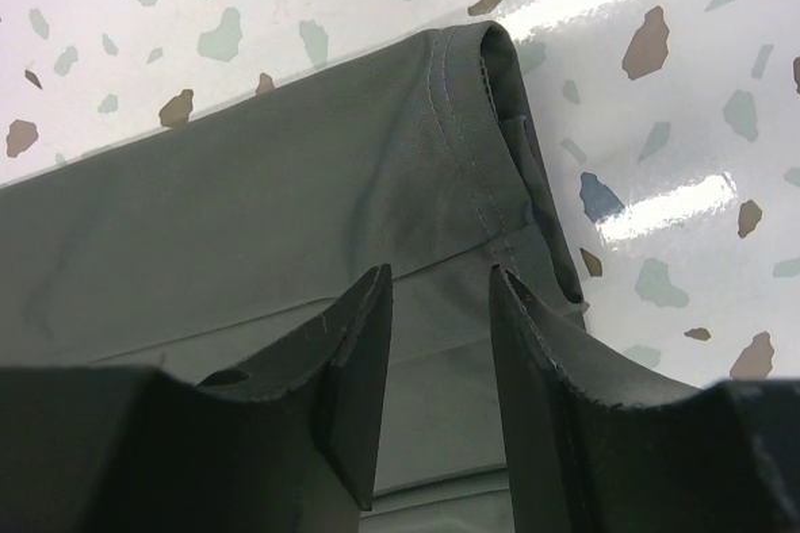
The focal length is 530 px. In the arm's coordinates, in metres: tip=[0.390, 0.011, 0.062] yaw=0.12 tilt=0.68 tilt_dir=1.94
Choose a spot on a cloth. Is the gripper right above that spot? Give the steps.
Cloth: pixel (172, 249)
Going straight down, the gripper lands at: (465, 238)
Offset right in the image ≈ -0.124 m
Offset up in the image ≈ -0.012 m
Image right, in the arm's axes = (cos(yaw), sin(yaw)) = (cos(0.12), sin(0.12)) = (0.993, 0.120)
Image up, in the arm's axes = (-sin(yaw), cos(yaw)) = (-0.120, 0.993)
Move = offset right * image right + offset up * image up = -0.124 * (0.993, 0.120) + (-0.012) * (-0.120, 0.993) = (-0.122, -0.027) m
New position = tip + move = (0.390, 0.011) + (-0.122, -0.027) = (0.268, -0.016) m
Distance to move = sqrt((-0.122)^2 + (-0.027)^2) = 0.125 m
Lined up (within 0.02 m)? 0.125 >= 0.02, so no
